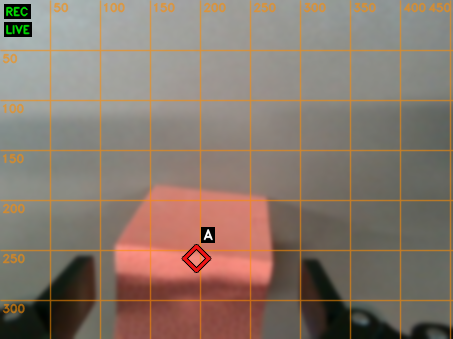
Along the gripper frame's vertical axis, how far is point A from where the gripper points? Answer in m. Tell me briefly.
Looks like 0.023 m up.

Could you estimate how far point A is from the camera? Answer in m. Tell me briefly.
Maybe 0.128 m.

